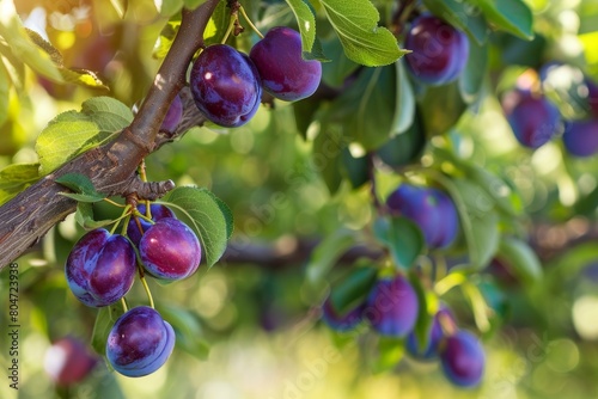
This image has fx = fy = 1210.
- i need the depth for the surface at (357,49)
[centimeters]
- Measured from the camera, the surface at (357,49) is 68.9 cm away.
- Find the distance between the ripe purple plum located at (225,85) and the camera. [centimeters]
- The ripe purple plum located at (225,85) has a depth from the camera of 66.1 cm.
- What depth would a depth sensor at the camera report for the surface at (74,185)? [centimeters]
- The surface at (74,185) has a depth from the camera of 65.0 cm.
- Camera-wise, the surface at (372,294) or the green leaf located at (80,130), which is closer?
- Looking at the surface at (372,294) and the green leaf located at (80,130), the camera sits closer to the green leaf located at (80,130).
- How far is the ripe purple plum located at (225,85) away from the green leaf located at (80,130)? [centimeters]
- A straight line from the ripe purple plum located at (225,85) to the green leaf located at (80,130) would be 9.4 cm long.
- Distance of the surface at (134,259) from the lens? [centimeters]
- The surface at (134,259) lies at roughly 67.5 cm from the camera.
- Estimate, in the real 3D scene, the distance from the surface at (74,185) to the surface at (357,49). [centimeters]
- Measured in 3D, the distance from the surface at (74,185) to the surface at (357,49) is 17.6 cm.
